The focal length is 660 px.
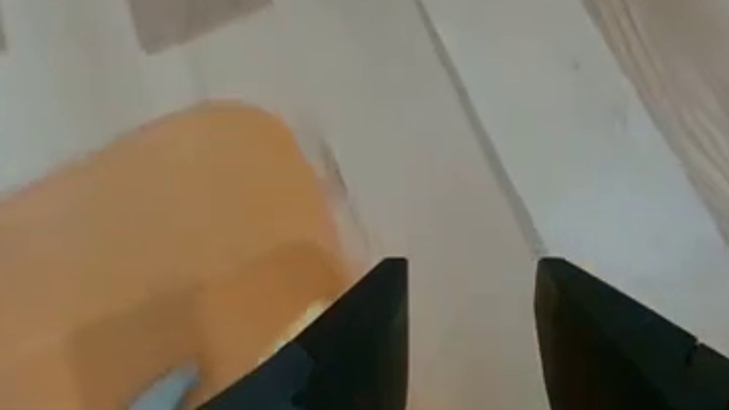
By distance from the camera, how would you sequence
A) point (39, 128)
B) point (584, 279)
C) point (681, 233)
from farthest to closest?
point (39, 128) > point (681, 233) > point (584, 279)

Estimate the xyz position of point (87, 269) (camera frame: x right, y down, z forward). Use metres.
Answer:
(-0.081, 0.019, 0.200)

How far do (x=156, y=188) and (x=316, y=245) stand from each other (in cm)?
5.4

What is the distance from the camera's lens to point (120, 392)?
187 millimetres

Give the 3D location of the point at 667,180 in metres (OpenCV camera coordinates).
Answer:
(0.082, -0.007, 0.172)

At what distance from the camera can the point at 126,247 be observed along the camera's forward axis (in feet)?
0.655

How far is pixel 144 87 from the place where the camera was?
215 mm

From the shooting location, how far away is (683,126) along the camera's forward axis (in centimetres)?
17.5

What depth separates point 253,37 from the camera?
212mm

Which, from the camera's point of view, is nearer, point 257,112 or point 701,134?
point 701,134

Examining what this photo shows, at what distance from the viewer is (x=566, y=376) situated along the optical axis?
8.7 cm

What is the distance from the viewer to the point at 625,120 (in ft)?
0.587

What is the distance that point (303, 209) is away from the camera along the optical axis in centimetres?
19.1

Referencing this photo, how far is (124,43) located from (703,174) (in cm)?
18.5

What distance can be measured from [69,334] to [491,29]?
6.00 inches

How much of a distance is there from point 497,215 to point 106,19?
0.486 ft

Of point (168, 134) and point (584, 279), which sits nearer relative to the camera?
point (584, 279)

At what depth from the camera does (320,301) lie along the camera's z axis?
7.20 inches

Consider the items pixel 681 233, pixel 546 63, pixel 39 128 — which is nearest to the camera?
pixel 681 233

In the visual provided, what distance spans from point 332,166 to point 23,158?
10.2cm

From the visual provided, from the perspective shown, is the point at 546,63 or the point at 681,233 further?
the point at 546,63

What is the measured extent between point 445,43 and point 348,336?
0.139 m

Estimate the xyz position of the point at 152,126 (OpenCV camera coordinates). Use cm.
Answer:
(-6.6, -2.5, 21.0)
